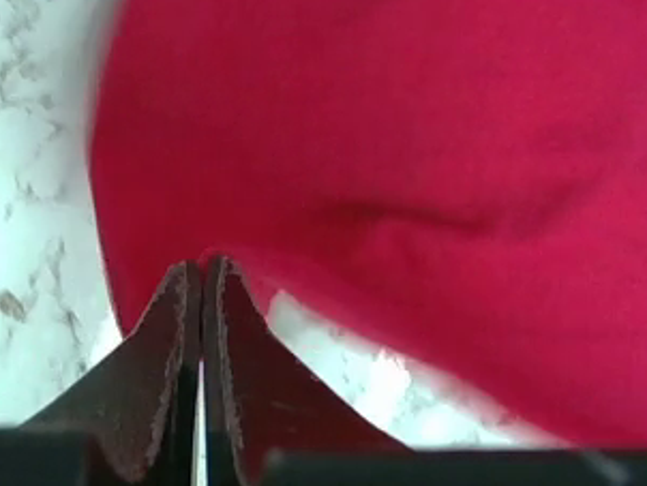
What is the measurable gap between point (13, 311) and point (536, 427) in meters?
0.18

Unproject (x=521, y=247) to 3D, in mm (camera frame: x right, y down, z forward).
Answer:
(62, 1, 279)

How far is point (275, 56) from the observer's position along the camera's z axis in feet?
0.71

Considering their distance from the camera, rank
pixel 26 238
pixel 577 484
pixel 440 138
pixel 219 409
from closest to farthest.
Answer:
pixel 577 484, pixel 219 409, pixel 26 238, pixel 440 138

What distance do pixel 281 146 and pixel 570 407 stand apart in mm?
153

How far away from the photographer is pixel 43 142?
19.7cm

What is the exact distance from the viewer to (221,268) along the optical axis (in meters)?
0.14

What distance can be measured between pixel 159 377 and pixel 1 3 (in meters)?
0.13

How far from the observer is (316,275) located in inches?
9.62

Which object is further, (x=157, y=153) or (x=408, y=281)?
(x=408, y=281)

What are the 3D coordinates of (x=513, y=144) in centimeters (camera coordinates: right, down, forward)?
(5.7, -3.0, 26.4)

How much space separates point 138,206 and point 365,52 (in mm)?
75

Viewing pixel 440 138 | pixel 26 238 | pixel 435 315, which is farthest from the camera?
pixel 435 315

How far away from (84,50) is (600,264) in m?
0.19

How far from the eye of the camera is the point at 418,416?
27.4 centimetres

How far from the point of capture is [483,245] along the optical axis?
0.892 ft

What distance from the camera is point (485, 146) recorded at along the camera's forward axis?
0.849 feet

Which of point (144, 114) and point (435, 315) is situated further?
point (435, 315)

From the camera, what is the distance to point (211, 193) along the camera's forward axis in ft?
0.73

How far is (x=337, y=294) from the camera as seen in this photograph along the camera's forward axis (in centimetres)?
24.9

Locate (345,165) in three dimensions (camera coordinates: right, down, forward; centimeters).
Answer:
(0.6, -2.2, 23.9)

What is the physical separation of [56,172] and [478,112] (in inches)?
4.91

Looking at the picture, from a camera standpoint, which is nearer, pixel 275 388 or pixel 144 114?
pixel 275 388
